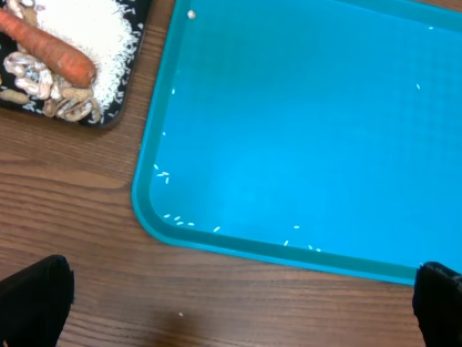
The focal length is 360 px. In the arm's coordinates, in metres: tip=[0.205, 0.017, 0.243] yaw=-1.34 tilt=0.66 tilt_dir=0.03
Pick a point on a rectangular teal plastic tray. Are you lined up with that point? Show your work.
Rectangular teal plastic tray: at (338, 153)
Where the gripper would land if it went straight down: (202, 233)
Offset right in the image ≈ 0.137 m
Offset up in the image ≈ 0.081 m
Image right, in the arm's axes = (cos(yaw), sin(yaw)) = (cos(-1.34), sin(-1.34)) = (0.229, -0.973)
Image up, in the arm's axes = (-sin(yaw), cos(yaw)) = (0.973, 0.229)
Move = offset right * image right + offset up * image up = 0.137 * (0.229, -0.973) + 0.081 * (0.973, 0.229) = (0.110, -0.115) m
Goal = tip + move = (0.205, 0.017) + (0.110, -0.115) = (0.315, -0.098) m
Length of the move = sqrt(0.110^2 + (-0.115)^2) = 0.159 m
Lined up (within 0.02 m)? 0.159 >= 0.02, so no
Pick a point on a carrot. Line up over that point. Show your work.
Carrot: at (62, 58)
Where the gripper would land if it went straight down: (202, 233)
Offset right in the image ≈ -0.129 m
Offset up in the image ≈ 0.150 m
Image right, in the arm's axes = (cos(yaw), sin(yaw)) = (cos(-1.34), sin(-1.34)) = (0.229, -0.973)
Image up, in the arm's axes = (-sin(yaw), cos(yaw)) = (0.973, 0.229)
Move = offset right * image right + offset up * image up = -0.129 * (0.229, -0.973) + 0.150 * (0.973, 0.229) = (0.116, 0.160) m
Goal = tip + move = (0.205, 0.017) + (0.116, 0.160) = (0.321, 0.177) m
Length of the move = sqrt(0.116^2 + 0.160^2) = 0.198 m
Lined up before moving (within 0.02 m)? 0.198 >= 0.02, so no
